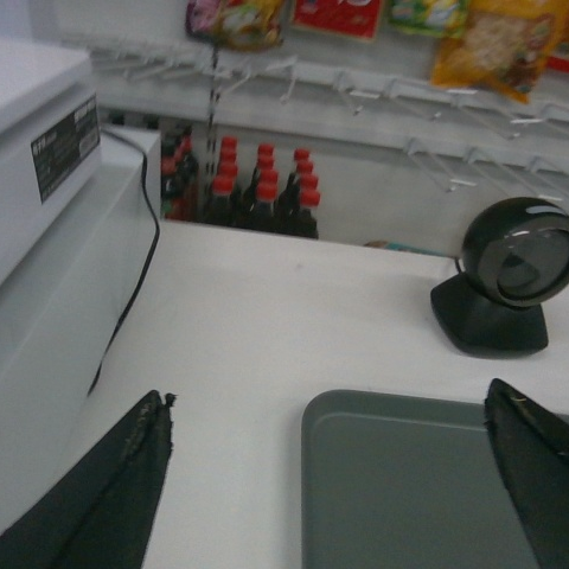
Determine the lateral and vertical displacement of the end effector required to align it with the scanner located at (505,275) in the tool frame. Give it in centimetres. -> Go 18.8 cm right and 12.4 cm down.
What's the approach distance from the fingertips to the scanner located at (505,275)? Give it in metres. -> Roughly 0.283 m ahead of the tips.
